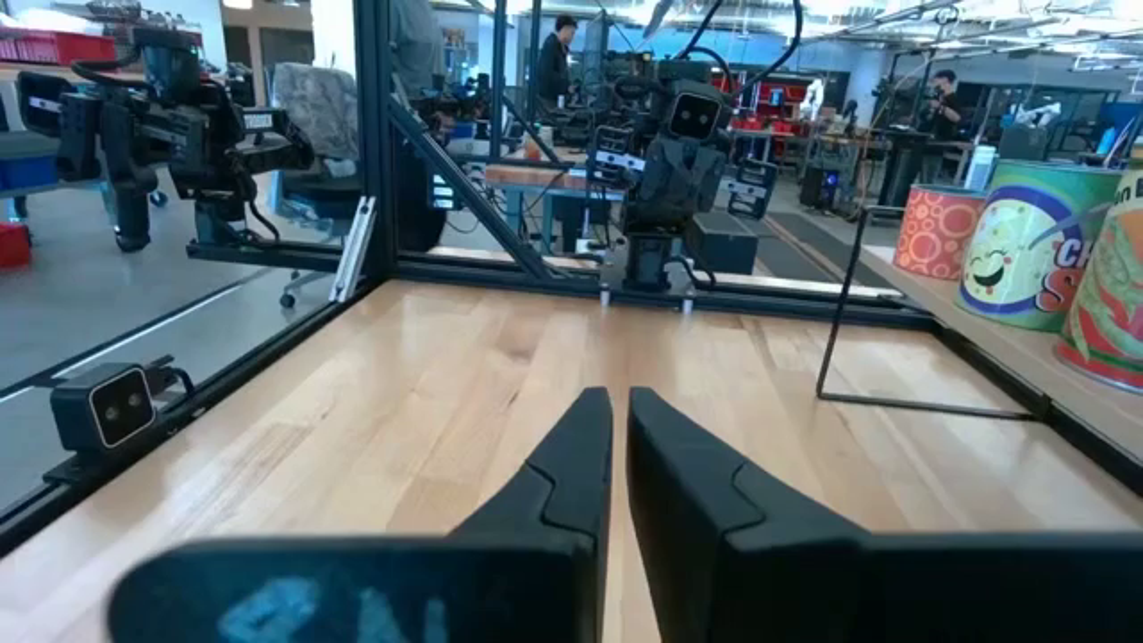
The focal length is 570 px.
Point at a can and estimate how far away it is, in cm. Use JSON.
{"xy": [1049, 199], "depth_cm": 29.4}
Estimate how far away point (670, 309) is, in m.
0.74
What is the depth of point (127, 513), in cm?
34.1
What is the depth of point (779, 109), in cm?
466.9
